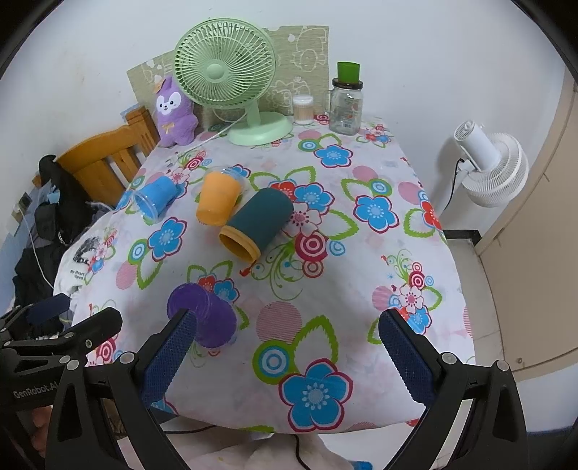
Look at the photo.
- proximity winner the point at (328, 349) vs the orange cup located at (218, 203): the point at (328, 349)
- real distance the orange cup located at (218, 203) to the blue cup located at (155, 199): 145mm
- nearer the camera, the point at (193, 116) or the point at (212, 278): the point at (212, 278)
